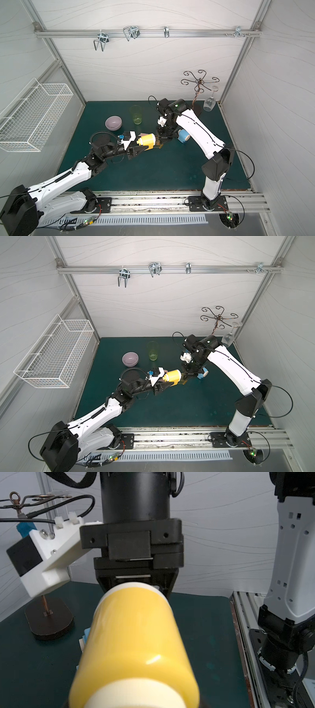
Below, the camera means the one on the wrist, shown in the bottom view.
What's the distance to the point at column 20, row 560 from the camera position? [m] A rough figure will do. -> 0.13 metres
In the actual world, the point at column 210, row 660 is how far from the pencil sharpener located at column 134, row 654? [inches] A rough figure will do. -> 17 inches
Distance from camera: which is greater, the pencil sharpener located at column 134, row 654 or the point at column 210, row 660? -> The point at column 210, row 660
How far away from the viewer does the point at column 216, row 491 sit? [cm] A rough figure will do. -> 58 centimetres
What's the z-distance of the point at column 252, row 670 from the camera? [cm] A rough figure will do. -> 44 centimetres
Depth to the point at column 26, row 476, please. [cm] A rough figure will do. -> 61 centimetres
